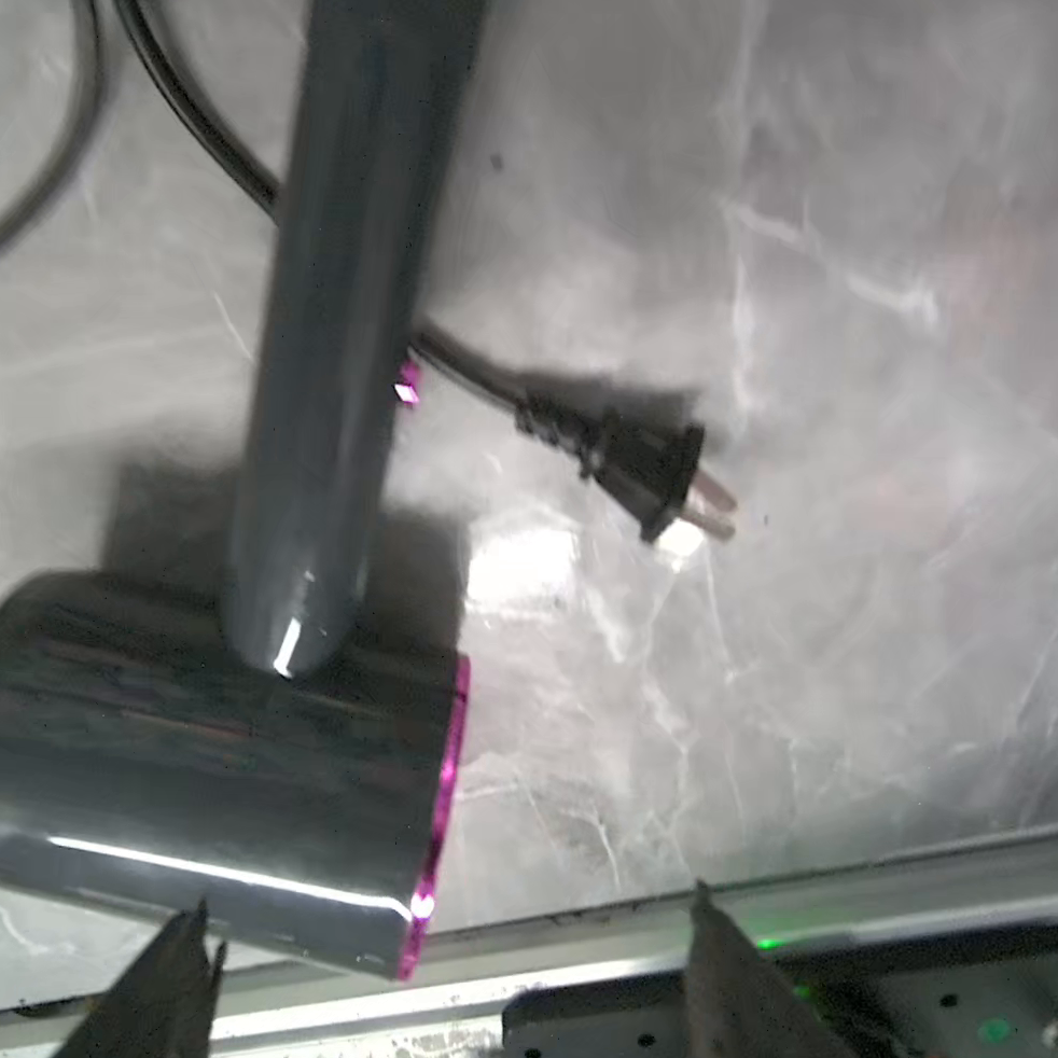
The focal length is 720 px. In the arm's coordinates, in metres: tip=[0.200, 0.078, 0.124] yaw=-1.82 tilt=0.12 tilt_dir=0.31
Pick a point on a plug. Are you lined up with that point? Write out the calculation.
Plug: pixel (636, 459)
Where the gripper would land: (460, 572)
Gap right in the image ≈ 0.043 m
Gap up in the image ≈ 0.036 m
Image right, in the arm's axes = (cos(yaw), sin(yaw)) = (cos(-1.82), sin(-1.82)) = (-0.247, -0.969)
Image up, in the arm's axes = (-sin(yaw), cos(yaw)) = (0.969, -0.247)
Move = gap right * image right + gap up * image up = 0.043 * (-0.247, -0.969) + 0.036 * (0.969, -0.247) = (0.024, -0.051) m
New position = tip + move = (0.200, 0.078) + (0.024, -0.051) = (0.224, 0.027) m
Length of the move = sqrt(0.024^2 + (-0.051)^2) = 0.056 m
Lined up (within 0.02 m)? 0.056 >= 0.02, so no
